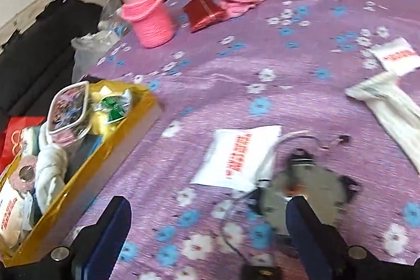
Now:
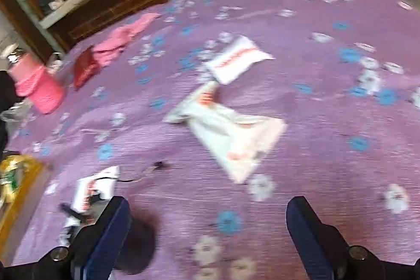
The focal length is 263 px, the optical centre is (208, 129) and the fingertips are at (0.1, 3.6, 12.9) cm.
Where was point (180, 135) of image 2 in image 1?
[353, 113]
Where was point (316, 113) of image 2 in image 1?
out of view
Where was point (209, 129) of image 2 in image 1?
[398, 117]
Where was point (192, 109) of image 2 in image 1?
[389, 92]
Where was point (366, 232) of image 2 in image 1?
out of view
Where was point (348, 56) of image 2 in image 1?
out of view
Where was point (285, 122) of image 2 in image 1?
out of view
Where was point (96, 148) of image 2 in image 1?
[245, 99]
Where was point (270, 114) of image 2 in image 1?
out of view
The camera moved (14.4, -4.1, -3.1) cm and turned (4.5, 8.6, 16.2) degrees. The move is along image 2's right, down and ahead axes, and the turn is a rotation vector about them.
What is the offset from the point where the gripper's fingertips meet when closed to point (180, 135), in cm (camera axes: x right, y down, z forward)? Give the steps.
Match in image 1: (353, 113)
Lens distortion: too large to triangulate
Depth ≈ 30.2 cm
Right of the camera = (x - centre x) × depth / focal length = (180 - 208) × 30.2 / 263 = -3.2 cm
Down from the camera = (y - centre y) × depth / focal length = (135 - 129) × 30.2 / 263 = 0.7 cm
From the fingertips = (right, down, depth) - fingertips = (-3.2, 0.7, 30.2) - (0.1, 3.6, 12.9) = (-3.3, -2.9, 17.3) cm
Would the fingertips close on that exact spot? no
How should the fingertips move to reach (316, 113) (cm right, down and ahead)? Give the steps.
Match in image 1: out of view, so can't triangulate
Depth ≈ 24.2 cm
Right of the camera ≈ 10.6 cm
Down from the camera ≈ -1.6 cm
From the fingertips = (right, down, depth) - fingertips = (10.6, -1.6, 24.2) - (0.1, 3.6, 12.9) = (10.5, -5.2, 11.3) cm
Would the fingertips close on that exact spot? no
